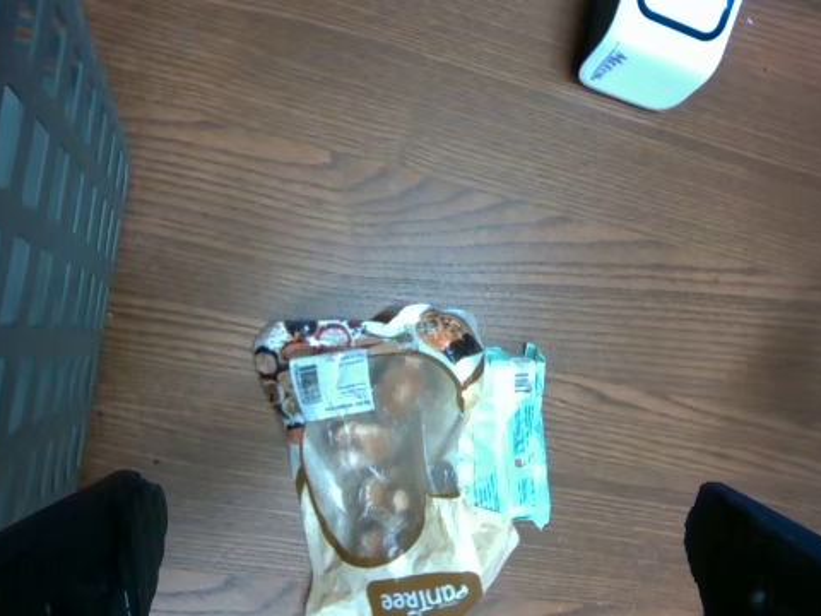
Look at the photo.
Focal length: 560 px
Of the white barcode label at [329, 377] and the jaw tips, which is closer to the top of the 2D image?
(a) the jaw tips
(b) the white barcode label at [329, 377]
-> b
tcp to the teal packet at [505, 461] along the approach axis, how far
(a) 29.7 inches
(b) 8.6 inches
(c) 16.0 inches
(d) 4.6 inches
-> b
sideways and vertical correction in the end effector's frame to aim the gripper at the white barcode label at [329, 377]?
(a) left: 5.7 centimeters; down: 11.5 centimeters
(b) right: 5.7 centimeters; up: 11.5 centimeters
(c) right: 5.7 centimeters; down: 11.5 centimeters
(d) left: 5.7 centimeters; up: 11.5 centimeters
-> a
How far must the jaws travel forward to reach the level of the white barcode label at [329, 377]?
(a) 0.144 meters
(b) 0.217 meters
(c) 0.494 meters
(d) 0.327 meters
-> b
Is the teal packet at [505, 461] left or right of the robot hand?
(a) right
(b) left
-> a
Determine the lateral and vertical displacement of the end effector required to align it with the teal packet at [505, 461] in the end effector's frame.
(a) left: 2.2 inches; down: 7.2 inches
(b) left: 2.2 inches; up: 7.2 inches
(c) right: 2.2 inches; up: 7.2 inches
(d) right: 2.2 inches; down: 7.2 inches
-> d
